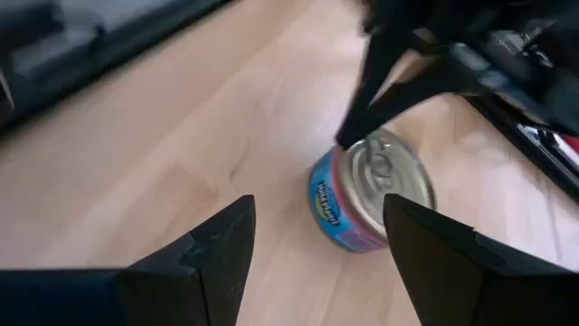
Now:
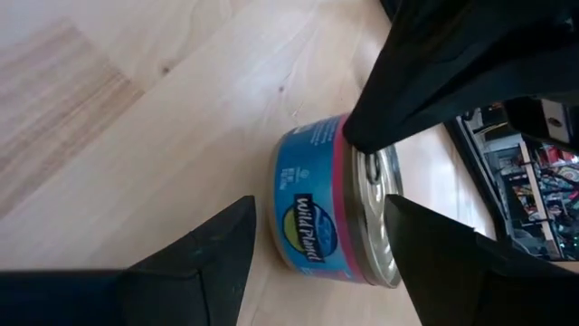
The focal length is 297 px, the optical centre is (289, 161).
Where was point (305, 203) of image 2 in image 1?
moved
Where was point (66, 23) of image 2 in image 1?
[174, 162]
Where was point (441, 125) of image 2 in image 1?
[517, 150]
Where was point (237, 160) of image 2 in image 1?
[290, 229]
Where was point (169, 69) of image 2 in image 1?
[235, 171]
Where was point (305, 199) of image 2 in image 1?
moved
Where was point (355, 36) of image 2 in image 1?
hidden
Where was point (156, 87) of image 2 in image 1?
[227, 188]
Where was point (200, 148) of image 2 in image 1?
[261, 225]
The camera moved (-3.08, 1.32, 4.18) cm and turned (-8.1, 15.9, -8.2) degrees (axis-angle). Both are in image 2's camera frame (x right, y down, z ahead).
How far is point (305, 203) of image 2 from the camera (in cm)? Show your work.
Same point in image 1: it moved, so can't triangulate
Depth ≈ 12.2 cm
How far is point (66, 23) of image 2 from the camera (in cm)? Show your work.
Same point in image 1: (174, 162)
Lens distortion: small
Corrected for the turn = (174, 162) rotated by (8.1, -15.9, 8.2) degrees = (67, 90)
Parallax in y = 90 - 23 = 67 px
Pixels from centre = 90 - 161 = -71 px
Depth = (focal length × move down - pixels from centre × move ahead) / parallax = (297 × 1.32 - (-71) × 4.18) / 67 = (392.04 - (-296.78)) / 67 = 688.82 / 67 = 10.3 cm
